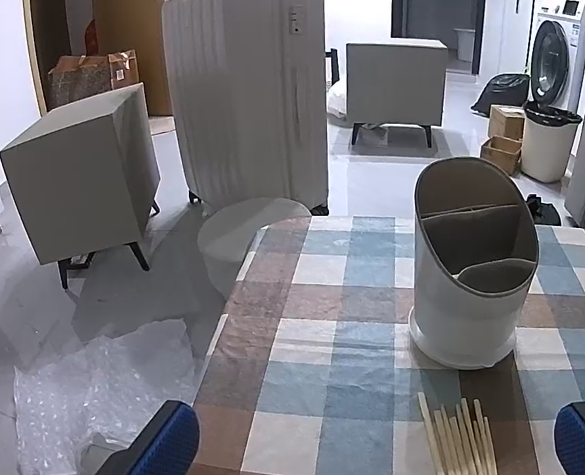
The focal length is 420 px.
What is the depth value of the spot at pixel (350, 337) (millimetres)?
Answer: Maybe 427 millimetres.
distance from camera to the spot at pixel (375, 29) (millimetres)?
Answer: It's roughly 2567 millimetres from the lens.
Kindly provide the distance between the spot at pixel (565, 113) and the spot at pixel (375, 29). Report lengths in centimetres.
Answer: Looks like 157.9 centimetres.
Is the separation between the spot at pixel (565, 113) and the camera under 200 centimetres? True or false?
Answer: true
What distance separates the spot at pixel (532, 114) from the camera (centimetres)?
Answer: The spot at pixel (532, 114) sits about 138.3 centimetres away.
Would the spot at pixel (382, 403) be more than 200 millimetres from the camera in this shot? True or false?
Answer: true
